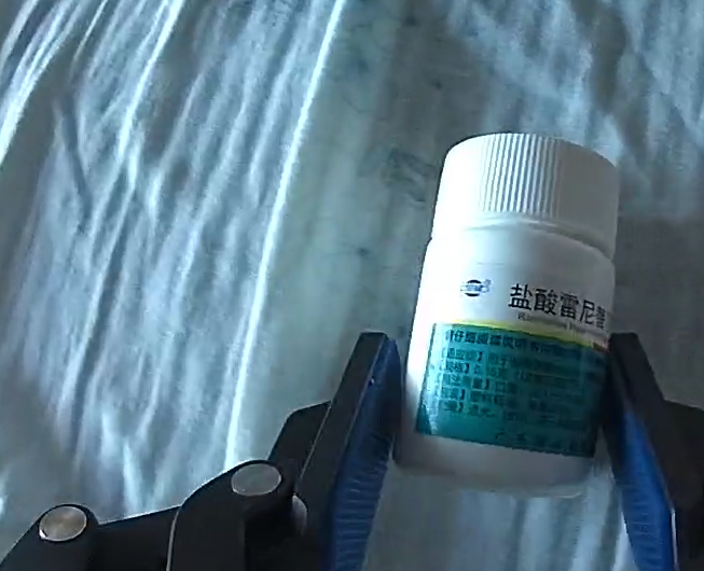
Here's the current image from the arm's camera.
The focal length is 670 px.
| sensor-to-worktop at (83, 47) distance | 185 millimeters |
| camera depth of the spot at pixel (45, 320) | 164 millimeters |
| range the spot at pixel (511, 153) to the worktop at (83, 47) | 145 millimeters |
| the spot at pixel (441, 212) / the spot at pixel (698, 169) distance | 60 millimeters |
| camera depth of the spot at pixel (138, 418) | 149 millimeters |
